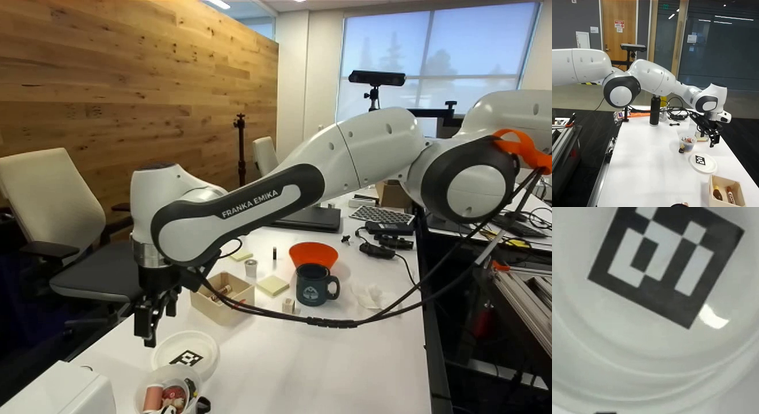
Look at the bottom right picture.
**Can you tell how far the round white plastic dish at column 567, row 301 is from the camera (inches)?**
I'd say 10 in.

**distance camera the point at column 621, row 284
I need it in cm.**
It's about 25 cm away.

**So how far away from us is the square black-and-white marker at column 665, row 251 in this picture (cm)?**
24 cm or so.

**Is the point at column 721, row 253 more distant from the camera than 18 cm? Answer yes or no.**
Yes

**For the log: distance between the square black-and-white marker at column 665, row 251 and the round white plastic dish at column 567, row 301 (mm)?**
About 54 mm apart.

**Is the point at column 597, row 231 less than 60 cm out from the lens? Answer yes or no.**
Yes

